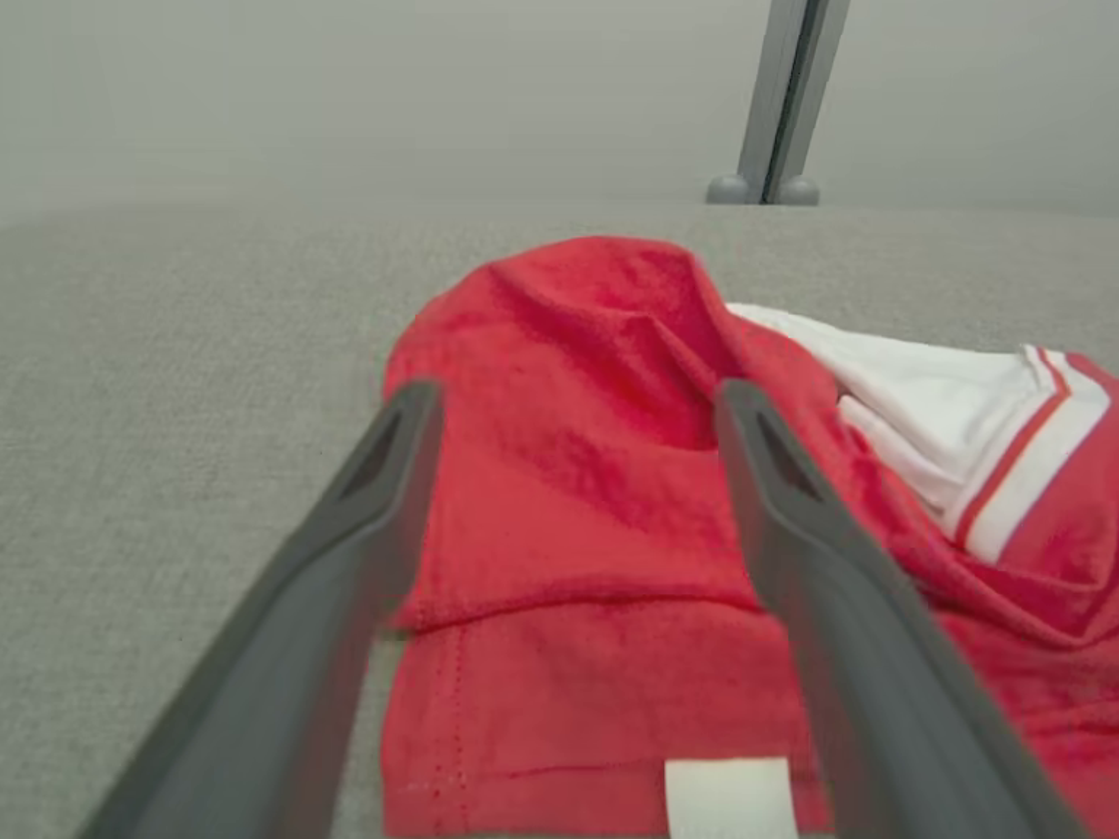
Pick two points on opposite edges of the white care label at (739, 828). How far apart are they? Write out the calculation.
True size ≈ 2.7 cm
Opposite edges: (669, 830), (796, 827)
Size in pixels = √((796 − 669)² + (830 − 827)²) = 127 px
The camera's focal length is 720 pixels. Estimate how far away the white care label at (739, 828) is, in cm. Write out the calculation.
Distance from the camera = focal length × true size / size in pixels = 720 × 2.7 / 127 = 15.3 cm
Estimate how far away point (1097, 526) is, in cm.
15.7
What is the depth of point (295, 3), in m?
0.609
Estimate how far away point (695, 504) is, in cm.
18.7
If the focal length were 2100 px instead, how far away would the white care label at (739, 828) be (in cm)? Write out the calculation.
Distance from the camera = focal length × true size / size in pixels = 2100 × 2.7 / 127 = 44.6 cm
